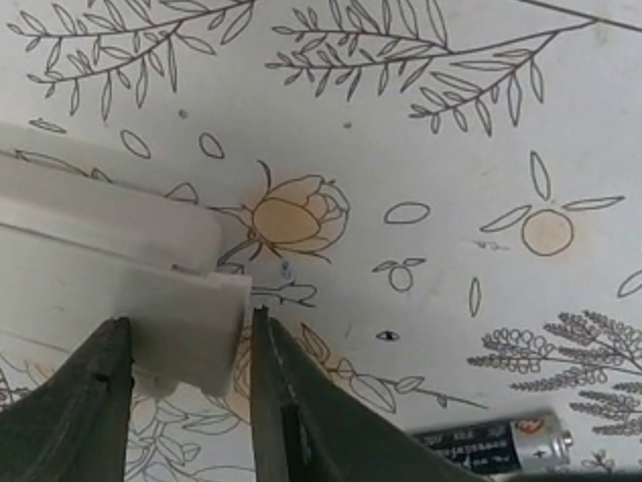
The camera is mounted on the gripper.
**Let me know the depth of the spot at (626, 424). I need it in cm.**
17 centimetres

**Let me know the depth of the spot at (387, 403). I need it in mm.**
175 millimetres

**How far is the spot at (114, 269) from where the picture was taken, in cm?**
14 centimetres

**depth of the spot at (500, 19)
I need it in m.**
0.14 metres

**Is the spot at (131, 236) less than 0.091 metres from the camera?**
No

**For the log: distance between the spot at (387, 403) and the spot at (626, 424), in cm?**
5 centimetres

